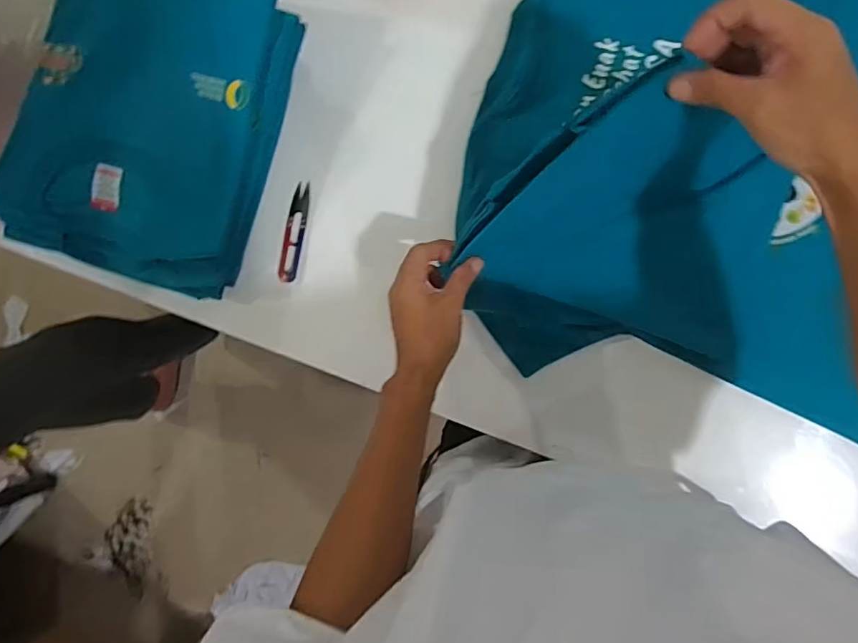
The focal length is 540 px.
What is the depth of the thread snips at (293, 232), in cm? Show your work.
Edge pixels: (304, 182), (285, 282)
Real span: about 12.3 cm
Span in the image = sqrt((304 - 285)^2 + (282 - 182)^2) = 102 px
Distance = focal length * real span / span in the image = 540 * 12.3 / 102 = 65.1 cm
